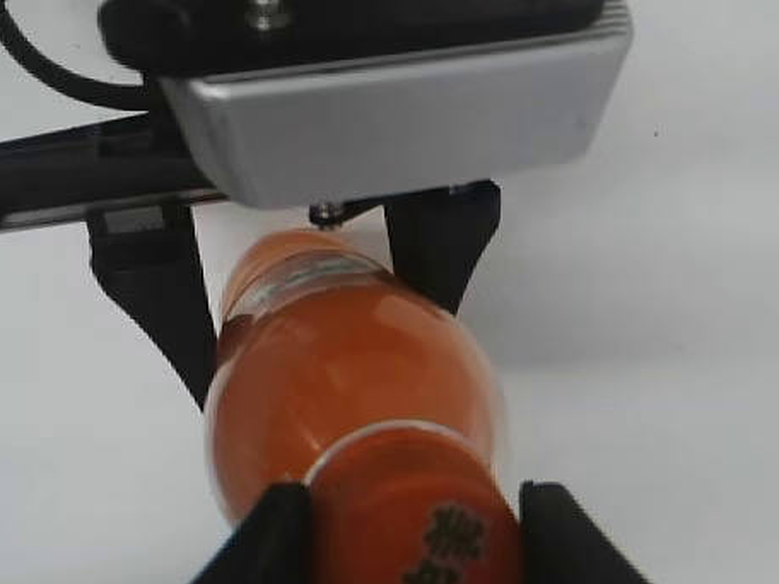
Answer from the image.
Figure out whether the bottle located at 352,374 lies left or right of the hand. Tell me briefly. My answer: left.
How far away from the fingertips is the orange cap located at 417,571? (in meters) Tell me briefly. About 0.016 m straight-line.
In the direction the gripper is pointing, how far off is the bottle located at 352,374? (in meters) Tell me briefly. Something like 0.028 m.
